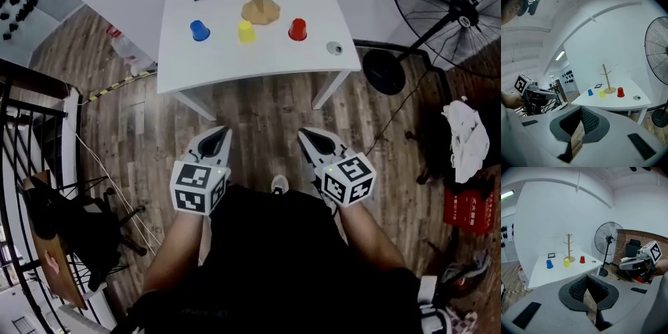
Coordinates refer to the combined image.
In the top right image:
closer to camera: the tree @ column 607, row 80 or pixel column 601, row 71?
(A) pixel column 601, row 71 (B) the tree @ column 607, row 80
(B) the tree @ column 607, row 80
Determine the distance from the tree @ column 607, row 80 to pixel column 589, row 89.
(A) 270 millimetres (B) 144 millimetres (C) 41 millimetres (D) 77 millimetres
(A) 270 millimetres
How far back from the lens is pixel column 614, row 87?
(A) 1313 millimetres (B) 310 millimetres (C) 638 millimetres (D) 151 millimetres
(C) 638 millimetres
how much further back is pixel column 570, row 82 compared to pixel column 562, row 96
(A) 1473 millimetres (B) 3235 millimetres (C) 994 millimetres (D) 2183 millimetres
(D) 2183 millimetres
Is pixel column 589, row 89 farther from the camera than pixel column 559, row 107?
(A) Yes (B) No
(B) No
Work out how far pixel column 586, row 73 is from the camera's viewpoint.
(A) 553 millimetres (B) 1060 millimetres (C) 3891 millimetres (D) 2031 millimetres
(B) 1060 millimetres
